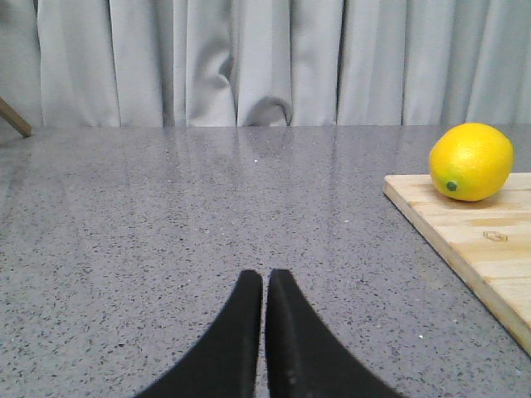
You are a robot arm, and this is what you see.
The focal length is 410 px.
[request] How far must I translate sideways so my jaws align with the lemon near <473, 157>? No need to be exact.
[reply] 18 cm to the right.
[request] Would the lemon near <473, 157> remain out ahead of the end effector after it moves 50 cm forward?
[reply] no
